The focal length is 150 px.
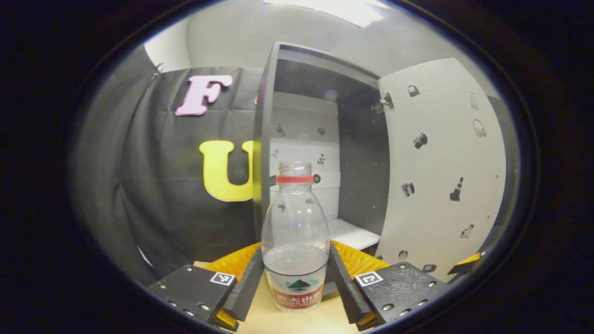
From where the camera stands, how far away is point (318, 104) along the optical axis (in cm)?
65.0

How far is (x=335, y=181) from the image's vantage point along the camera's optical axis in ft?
2.17

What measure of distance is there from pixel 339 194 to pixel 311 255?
59.9cm

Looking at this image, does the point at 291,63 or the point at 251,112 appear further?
the point at 251,112

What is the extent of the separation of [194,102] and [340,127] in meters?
0.84

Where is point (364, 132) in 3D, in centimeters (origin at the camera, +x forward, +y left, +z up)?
(53.5, -26.8, 16.7)

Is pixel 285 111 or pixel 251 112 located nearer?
pixel 285 111

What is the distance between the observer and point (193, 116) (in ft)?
2.03

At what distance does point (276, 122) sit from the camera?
0.58 m

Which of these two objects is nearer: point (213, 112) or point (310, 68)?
point (310, 68)

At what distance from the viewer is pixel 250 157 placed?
717mm

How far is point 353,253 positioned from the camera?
0.348ft

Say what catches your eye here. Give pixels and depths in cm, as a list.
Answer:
- bottle (295, 232): 10.5 cm

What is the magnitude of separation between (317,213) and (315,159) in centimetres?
52.8

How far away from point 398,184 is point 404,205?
0.08 metres

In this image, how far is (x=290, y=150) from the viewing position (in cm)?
59.3

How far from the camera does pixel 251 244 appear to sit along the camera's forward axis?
665 mm

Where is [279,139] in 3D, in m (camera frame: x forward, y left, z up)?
(0.579, 0.072, 0.138)
